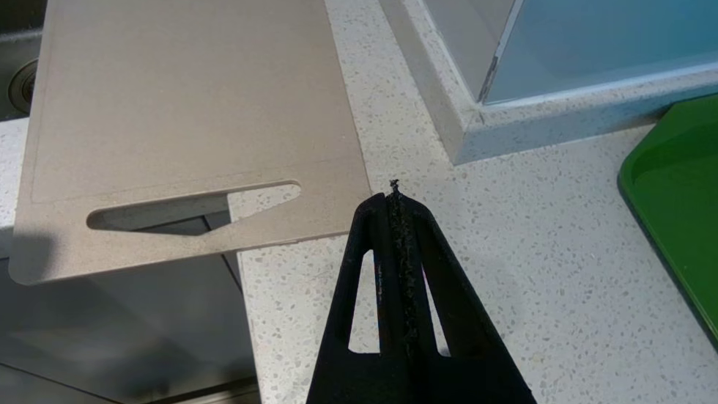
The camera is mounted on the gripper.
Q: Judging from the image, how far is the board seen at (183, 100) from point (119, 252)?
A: 13.9 centimeters
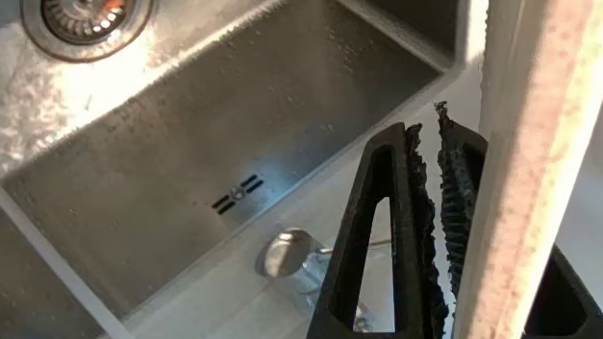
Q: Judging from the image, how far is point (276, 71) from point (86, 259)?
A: 25.4 centimeters
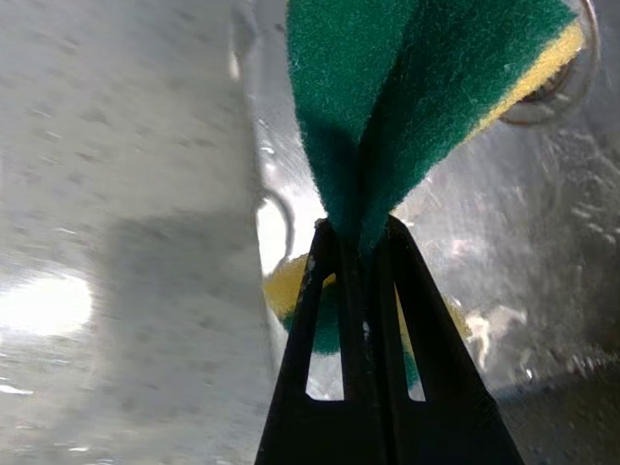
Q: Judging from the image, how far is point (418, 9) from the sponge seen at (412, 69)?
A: 1.1 centimeters
